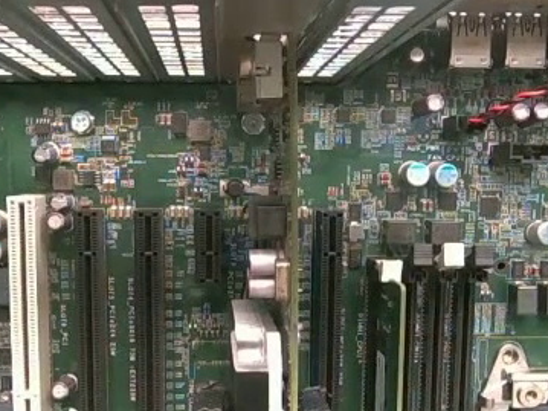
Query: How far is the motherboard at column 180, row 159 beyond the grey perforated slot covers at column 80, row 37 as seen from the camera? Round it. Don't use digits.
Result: seven centimetres
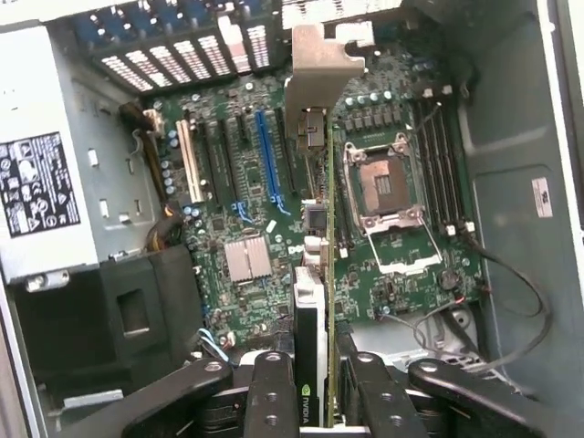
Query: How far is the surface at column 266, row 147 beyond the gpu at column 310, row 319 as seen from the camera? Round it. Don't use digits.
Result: twenty-five centimetres
